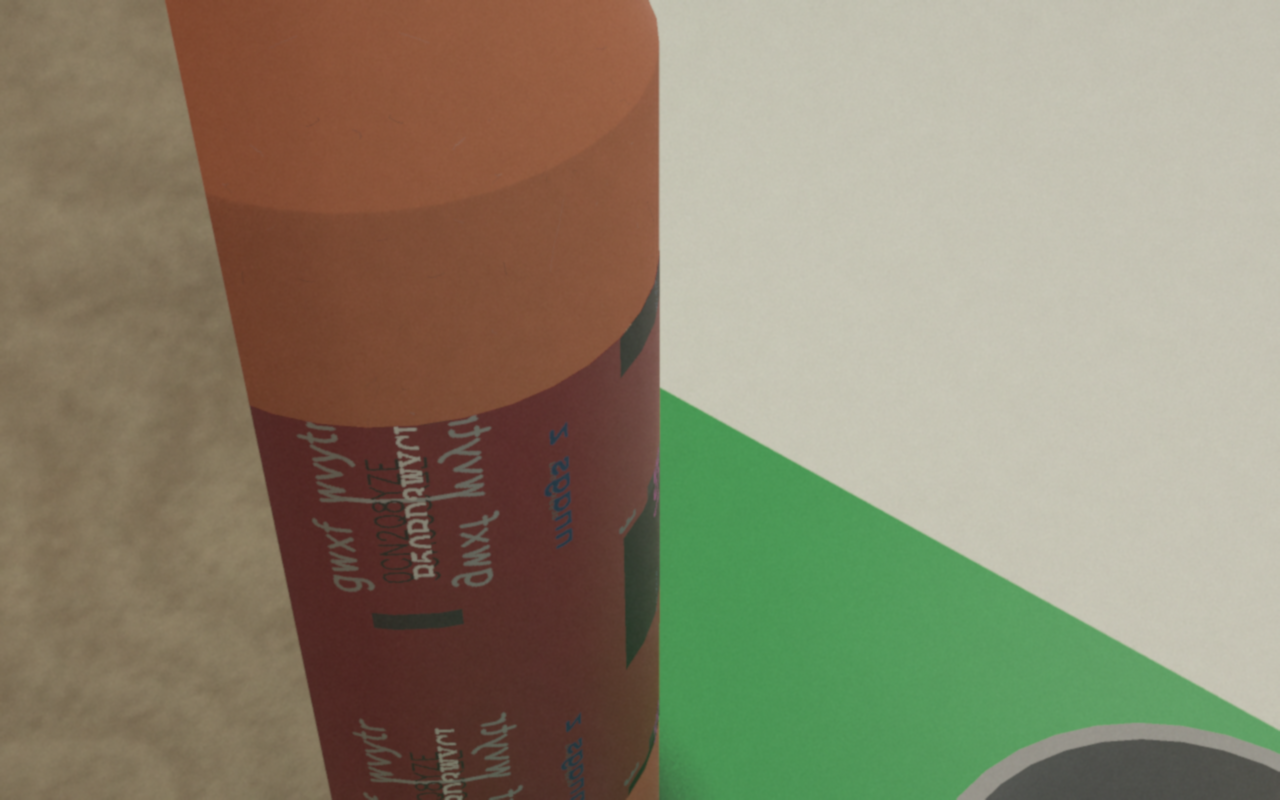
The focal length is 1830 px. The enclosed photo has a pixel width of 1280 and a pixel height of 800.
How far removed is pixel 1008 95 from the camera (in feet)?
6.289

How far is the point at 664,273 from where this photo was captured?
1.705 metres

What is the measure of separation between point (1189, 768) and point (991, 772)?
32mm

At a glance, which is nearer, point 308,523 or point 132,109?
point 132,109

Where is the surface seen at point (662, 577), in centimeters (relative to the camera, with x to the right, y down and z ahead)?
(0.5, 4.1, 42.3)

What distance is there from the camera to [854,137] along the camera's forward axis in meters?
1.863

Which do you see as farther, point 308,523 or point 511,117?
point 308,523

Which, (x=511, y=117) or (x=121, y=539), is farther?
(x=511, y=117)

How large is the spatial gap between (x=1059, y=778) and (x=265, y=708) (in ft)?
0.427

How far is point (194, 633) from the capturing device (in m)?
0.189

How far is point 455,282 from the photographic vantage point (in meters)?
0.229

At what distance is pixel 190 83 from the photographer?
219mm

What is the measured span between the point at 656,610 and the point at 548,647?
0.123 ft

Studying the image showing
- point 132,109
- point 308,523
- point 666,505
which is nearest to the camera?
point 132,109

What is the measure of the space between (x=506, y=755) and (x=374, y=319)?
0.096 metres

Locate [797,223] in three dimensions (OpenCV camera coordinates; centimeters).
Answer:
(15.1, -17.0, 175.9)

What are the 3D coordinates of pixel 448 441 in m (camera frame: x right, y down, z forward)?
(-0.026, 0.006, 0.247)

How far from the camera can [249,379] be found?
9.58 inches

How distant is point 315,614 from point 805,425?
129.4 centimetres

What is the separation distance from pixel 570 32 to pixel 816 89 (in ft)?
5.698

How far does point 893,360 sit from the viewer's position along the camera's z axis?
1.614m

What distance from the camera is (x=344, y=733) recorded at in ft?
0.962

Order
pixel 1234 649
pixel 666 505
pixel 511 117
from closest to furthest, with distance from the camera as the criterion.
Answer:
pixel 511 117, pixel 666 505, pixel 1234 649
